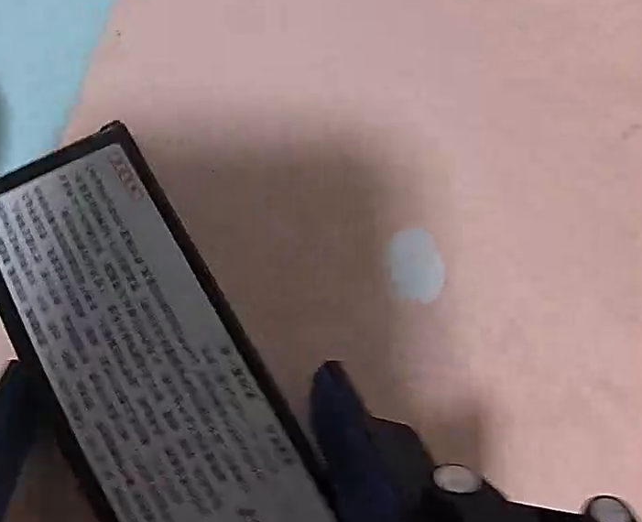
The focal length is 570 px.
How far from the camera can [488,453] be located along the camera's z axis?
140 mm

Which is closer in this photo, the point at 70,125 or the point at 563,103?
the point at 70,125

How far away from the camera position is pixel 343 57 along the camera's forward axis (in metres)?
0.186

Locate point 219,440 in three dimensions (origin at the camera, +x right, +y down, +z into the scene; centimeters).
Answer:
(-1.8, 3.4, 10.0)

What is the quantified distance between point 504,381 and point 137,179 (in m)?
0.110

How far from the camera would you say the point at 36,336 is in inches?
3.95

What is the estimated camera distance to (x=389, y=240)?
15.9 cm

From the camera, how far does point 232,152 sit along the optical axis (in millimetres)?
157

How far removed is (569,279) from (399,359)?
70mm

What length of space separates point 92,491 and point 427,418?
0.084m

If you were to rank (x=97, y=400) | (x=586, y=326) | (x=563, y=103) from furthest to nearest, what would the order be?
1. (x=563, y=103)
2. (x=586, y=326)
3. (x=97, y=400)

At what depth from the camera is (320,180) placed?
16.1 centimetres

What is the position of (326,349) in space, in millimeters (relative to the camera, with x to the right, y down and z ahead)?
(2, 22, 140)

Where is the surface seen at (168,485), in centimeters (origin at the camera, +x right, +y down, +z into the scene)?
(-2.6, 4.1, 9.4)

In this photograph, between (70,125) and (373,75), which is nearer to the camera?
(70,125)

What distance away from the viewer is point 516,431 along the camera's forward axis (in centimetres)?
14.5

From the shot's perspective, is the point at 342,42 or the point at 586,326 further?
the point at 342,42

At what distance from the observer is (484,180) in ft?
0.587

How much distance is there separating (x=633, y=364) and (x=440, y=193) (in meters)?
0.088

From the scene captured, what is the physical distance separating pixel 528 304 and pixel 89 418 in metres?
0.126

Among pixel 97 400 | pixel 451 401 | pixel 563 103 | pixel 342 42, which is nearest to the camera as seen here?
pixel 97 400

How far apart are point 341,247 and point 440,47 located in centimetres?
10.1

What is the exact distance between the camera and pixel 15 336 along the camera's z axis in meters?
0.100
